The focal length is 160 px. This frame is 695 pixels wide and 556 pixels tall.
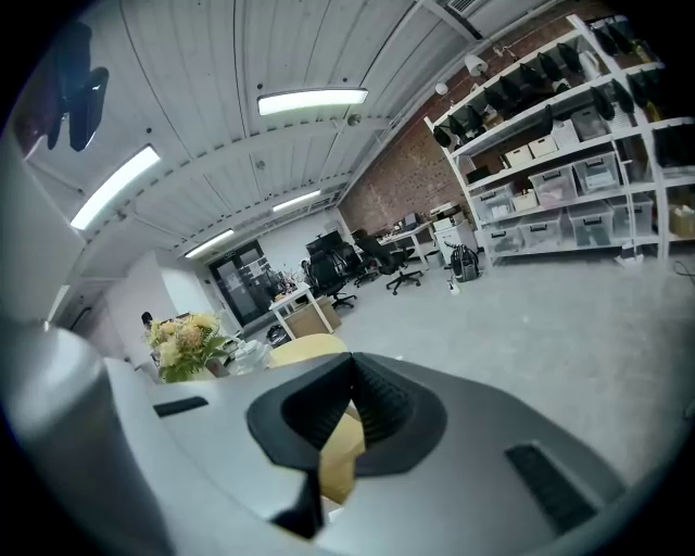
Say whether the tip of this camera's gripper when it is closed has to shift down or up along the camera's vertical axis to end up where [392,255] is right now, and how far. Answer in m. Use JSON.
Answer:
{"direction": "up", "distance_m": 0.330}

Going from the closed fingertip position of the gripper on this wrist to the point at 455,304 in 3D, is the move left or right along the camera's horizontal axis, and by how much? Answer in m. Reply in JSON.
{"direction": "right", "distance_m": 1.050}

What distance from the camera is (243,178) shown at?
2265 millimetres

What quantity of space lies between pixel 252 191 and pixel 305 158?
4.101ft

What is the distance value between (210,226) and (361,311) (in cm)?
377.0

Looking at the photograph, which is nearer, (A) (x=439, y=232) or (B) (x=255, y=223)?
(A) (x=439, y=232)

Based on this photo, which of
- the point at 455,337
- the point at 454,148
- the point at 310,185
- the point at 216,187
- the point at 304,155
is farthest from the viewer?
the point at 310,185

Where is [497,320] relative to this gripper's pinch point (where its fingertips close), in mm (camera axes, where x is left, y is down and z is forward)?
(-1128, 306, 899)

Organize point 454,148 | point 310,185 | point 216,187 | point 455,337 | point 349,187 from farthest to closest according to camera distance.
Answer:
point 349,187, point 310,185, point 216,187, point 454,148, point 455,337

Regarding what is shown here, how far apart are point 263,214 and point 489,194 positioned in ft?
15.392

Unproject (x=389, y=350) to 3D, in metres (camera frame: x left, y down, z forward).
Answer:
(-0.332, 0.701, 1.425)

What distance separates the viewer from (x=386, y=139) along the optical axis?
258.7cm

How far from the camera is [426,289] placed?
6.989 ft

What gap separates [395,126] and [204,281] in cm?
580.4

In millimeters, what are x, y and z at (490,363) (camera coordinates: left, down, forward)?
(-859, 556, 776)

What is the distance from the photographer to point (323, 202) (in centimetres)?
475.5

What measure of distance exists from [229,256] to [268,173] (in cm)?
275.2

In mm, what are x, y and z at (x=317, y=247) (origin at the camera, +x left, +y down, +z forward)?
(1044, -811, 4680)

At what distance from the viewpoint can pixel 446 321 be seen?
1357 millimetres

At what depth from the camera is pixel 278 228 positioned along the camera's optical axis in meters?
4.362

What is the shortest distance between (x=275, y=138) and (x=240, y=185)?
3.976ft

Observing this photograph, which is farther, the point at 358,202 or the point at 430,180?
the point at 358,202

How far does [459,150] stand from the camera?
1329 mm

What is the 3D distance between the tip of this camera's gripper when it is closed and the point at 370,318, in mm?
2136

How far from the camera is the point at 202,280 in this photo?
3.513 meters

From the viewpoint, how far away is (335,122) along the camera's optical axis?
6.452 feet

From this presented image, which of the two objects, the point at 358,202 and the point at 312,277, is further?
the point at 358,202
